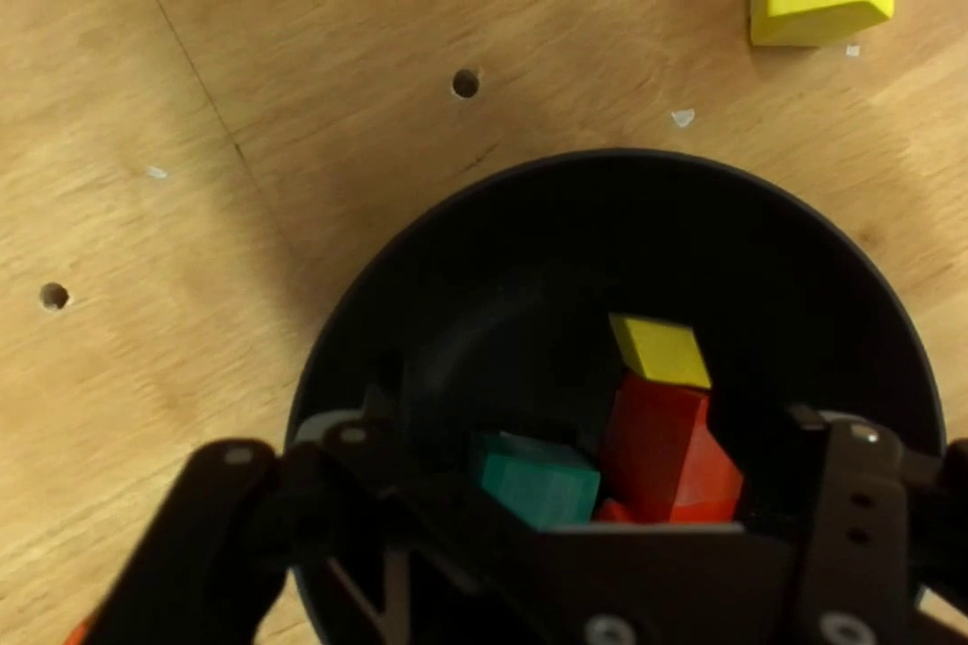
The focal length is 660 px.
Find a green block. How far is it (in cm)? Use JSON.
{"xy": [542, 488], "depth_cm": 20.5}
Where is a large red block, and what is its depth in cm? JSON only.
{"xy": [652, 452], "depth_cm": 20.4}
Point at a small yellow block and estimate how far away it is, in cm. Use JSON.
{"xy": [666, 355], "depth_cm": 21.2}
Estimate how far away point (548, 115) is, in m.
0.228
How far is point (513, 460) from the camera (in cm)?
20.5
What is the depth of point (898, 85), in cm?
23.0
